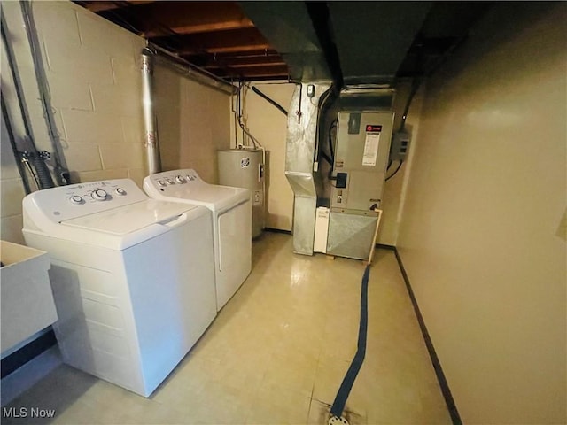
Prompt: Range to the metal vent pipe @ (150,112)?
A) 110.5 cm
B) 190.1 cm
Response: B

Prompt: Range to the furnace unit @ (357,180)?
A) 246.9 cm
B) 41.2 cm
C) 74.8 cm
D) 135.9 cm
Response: A

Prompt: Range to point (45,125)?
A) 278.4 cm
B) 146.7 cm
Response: B

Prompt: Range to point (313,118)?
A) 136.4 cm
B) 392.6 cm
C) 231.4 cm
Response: C

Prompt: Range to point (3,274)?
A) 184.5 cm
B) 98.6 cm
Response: B

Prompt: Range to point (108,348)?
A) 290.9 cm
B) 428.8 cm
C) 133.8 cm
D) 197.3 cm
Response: C

